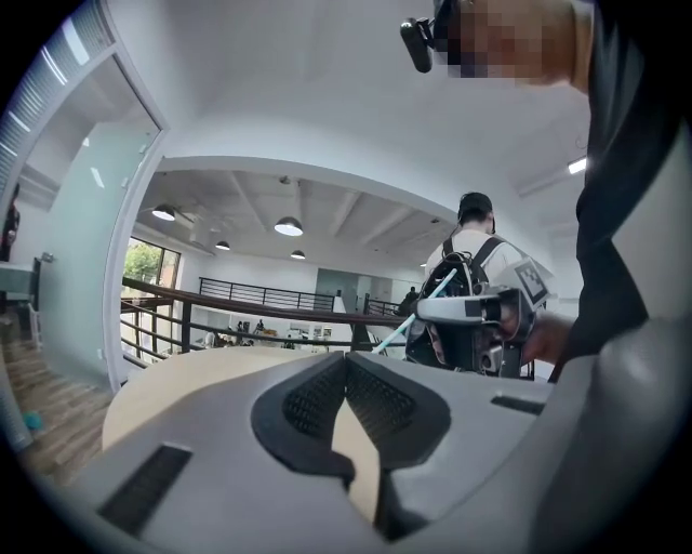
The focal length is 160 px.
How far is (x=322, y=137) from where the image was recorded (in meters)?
1.27

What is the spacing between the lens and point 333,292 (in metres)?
6.99

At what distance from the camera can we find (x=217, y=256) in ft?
19.60

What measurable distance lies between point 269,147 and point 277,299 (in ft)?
20.43

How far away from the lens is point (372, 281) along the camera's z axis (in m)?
7.43

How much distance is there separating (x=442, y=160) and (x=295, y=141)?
1.77 meters

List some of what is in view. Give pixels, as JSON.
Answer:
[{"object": "backpack", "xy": [463, 277]}]

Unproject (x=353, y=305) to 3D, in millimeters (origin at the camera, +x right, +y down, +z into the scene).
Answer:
(307, 1327, 7171)

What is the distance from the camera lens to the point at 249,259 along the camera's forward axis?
6.34 meters

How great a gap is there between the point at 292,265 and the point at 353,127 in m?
5.95

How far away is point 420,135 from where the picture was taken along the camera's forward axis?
158.7 cm

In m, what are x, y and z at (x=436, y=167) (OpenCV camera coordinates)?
(1.086, -1.312, 1.610)

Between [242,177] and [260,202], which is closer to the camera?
[242,177]

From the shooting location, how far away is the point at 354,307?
7.18m

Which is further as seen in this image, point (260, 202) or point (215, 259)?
point (215, 259)

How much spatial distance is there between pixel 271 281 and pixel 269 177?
4248 millimetres

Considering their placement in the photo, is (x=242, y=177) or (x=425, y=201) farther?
(x=242, y=177)

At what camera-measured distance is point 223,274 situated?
6.02 metres
